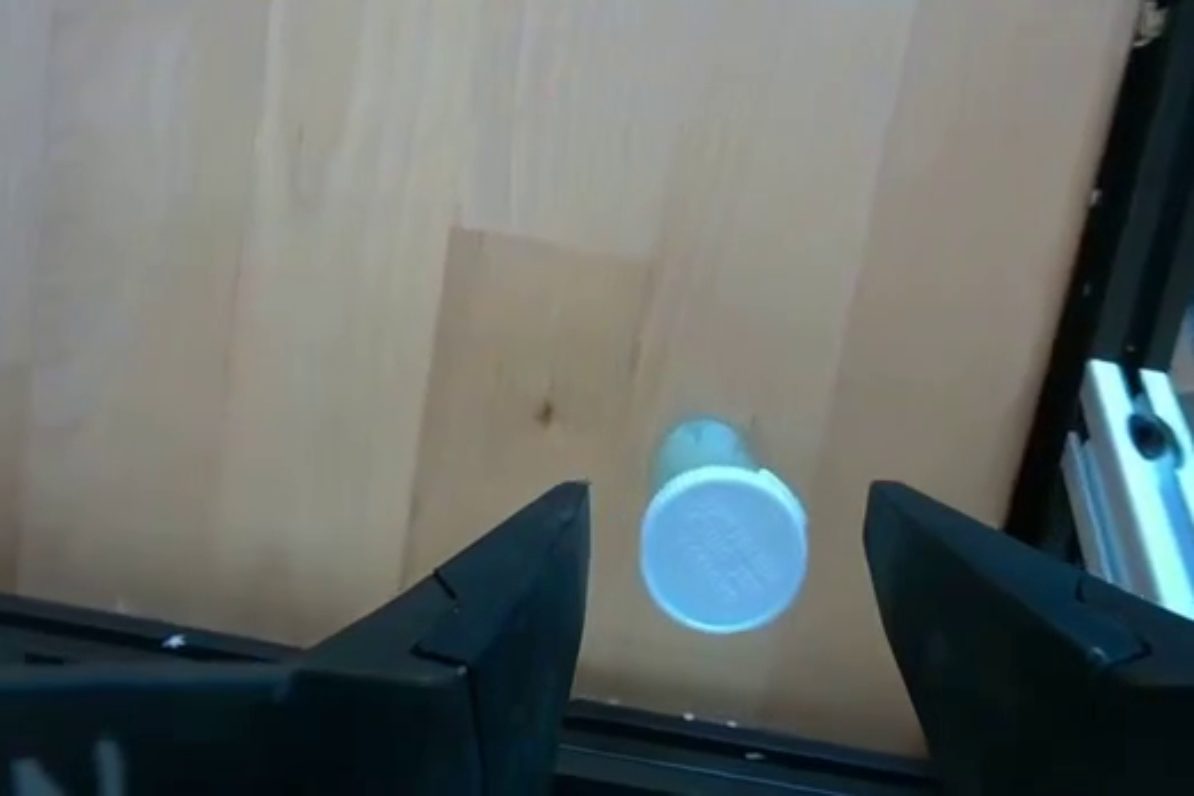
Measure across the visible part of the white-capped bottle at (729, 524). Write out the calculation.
Physical size ≈ 2.7 cm
Endpoints: (641, 524), (806, 524)
Size in pixels = 806 - 641 = 165 px
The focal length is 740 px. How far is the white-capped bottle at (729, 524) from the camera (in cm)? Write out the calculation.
Distance = focal length · physical size / size in pixels = 740 · 2.7 / 165 = 12.1 cm
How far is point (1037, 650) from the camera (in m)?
0.06
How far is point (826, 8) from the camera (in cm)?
16.6
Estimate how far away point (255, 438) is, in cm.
17.8
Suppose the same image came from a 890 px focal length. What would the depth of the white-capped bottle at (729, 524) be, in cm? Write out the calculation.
Distance = focal length · physical size / size in pixels = 890 · 2.7 / 165 = 14.6 cm
